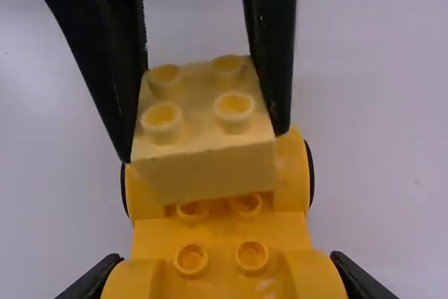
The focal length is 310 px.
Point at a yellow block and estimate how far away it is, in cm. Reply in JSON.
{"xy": [203, 145], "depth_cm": 7.2}
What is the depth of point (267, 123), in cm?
7.3
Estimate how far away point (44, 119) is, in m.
0.15
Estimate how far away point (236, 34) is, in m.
0.20
